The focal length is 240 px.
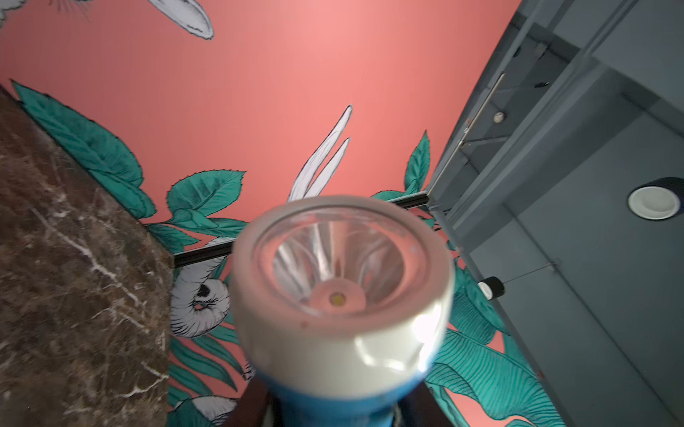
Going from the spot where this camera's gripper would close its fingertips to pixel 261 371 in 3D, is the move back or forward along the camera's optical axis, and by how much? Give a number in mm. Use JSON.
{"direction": "back", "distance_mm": 36}

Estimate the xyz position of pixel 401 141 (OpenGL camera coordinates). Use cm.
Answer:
(20.4, 19.3, -75.0)

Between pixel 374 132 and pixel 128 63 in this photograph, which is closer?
pixel 128 63

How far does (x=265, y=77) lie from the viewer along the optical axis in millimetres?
465

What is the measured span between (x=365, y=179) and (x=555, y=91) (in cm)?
189.1

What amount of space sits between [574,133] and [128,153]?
2883 millimetres

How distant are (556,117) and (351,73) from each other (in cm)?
207.9

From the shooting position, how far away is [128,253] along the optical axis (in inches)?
20.12

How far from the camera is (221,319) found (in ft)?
2.357

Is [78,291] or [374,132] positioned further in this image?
[374,132]

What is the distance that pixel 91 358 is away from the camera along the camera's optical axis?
36.9 cm

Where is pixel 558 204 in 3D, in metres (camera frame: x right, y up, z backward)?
(2.166, 0.028, -2.326)

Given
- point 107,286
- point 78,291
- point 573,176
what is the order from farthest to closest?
1. point 573,176
2. point 107,286
3. point 78,291

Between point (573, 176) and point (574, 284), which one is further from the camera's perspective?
point (574, 284)

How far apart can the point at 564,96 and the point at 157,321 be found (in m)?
2.587

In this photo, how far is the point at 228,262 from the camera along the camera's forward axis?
2.681 feet

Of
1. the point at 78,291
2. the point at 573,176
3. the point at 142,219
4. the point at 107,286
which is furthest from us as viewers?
the point at 573,176

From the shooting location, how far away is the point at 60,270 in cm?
34.8

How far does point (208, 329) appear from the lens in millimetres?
700

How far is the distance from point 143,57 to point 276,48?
210 millimetres

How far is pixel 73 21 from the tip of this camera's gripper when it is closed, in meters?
0.505

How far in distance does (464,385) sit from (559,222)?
2.521 m

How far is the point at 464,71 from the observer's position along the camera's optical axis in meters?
0.633

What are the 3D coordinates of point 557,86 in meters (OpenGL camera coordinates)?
(1.597, 0.815, -1.721)

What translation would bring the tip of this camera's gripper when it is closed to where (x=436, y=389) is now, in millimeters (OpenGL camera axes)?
(278, -420, -566)

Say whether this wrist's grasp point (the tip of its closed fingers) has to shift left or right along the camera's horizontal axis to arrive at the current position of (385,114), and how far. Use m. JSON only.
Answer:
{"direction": "right", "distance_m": 0.135}

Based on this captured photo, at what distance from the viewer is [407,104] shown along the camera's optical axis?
0.648 m
